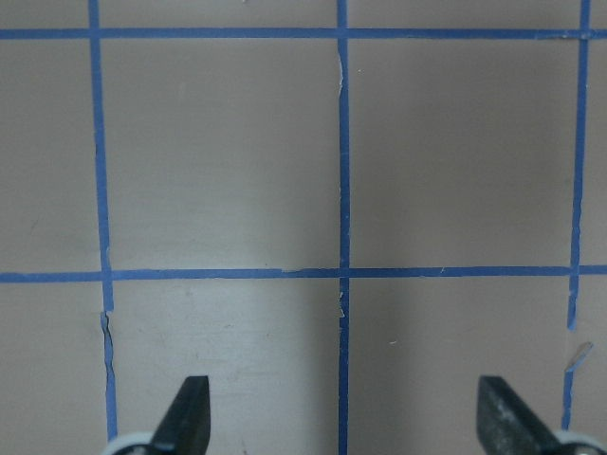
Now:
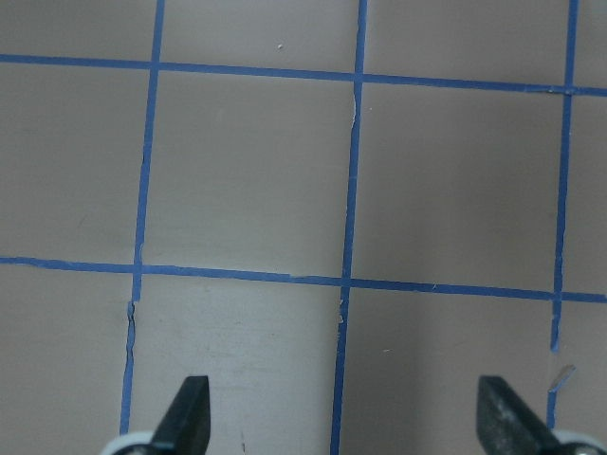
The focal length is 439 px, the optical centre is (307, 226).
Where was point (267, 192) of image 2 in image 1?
[247, 178]
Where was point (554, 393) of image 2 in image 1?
[571, 373]
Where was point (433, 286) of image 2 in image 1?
[440, 270]
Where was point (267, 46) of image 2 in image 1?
[232, 1]
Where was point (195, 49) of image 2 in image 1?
[145, 10]
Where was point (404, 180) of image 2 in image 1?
[403, 153]
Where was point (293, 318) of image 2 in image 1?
[288, 316]
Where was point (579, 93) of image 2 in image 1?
[597, 37]
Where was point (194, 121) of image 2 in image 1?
[154, 99]
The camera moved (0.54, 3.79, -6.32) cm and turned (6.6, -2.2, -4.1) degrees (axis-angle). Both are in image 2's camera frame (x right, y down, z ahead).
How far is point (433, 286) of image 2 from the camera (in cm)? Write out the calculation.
Match in image 1: (440, 270)
Lens distortion: small
With the camera's turn undone = (440, 270) rotated by (-6.6, 2.2, 4.1) degrees = (456, 333)
Disparity in y = 333 - 286 = 47 px
Pixels from centre = 333 - 226 = 107 px
Depth = (focal length · move down - pixels from centre · move ahead) / disparity = (439 · 3.79 - 107 · (-6.32)) / 47 = (1663.81 - (-676.24)) / 47 = 2340.05 / 47 = 49.8 cm
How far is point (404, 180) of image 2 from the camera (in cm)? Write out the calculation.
Match in image 1: (403, 153)
Lens distortion: small
With the camera's turn undone = (403, 153) rotated by (-6.6, 2.2, 4.1) degrees = (423, 211)
Disparity in y = 211 - 180 = 31 px
Pixels from centre = 211 - 226 = -15 px
Depth = (focal length · move down - pixels from centre · move ahead) / disparity = (439 · 3.79 - (-15) · (-6.32)) / 31 = (1663.81 - 94.8) / 31 = 1569.01 / 31 = 50.6 cm
